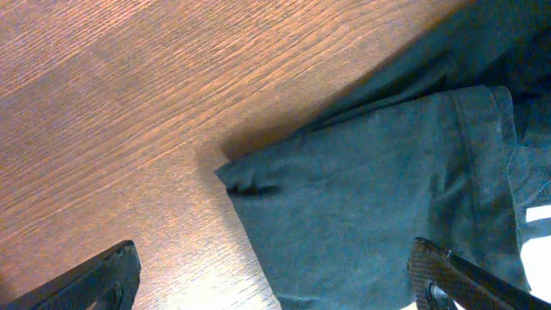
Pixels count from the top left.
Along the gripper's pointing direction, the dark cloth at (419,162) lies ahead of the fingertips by 12 cm.
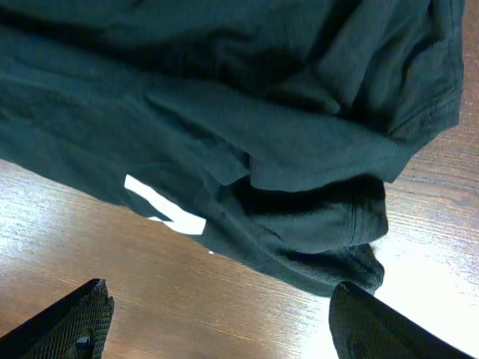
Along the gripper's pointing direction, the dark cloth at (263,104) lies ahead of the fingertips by 13 cm.
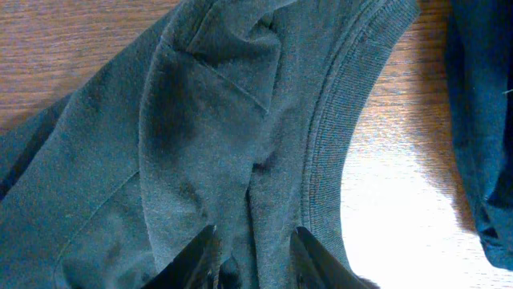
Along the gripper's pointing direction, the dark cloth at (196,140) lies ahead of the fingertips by 7 cm.
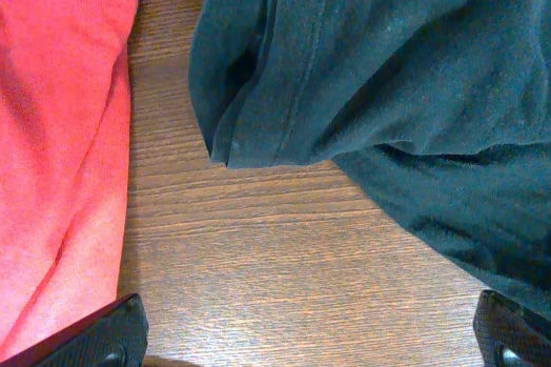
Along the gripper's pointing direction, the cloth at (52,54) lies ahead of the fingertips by 13 cm.
